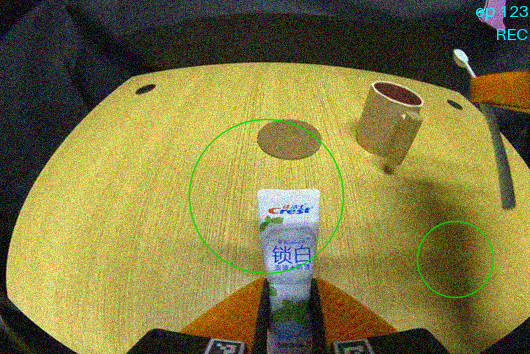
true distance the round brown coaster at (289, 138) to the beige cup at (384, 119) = 136 millimetres
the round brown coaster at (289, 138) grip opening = 92 millimetres
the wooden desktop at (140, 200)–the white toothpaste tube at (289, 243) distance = 213 millimetres
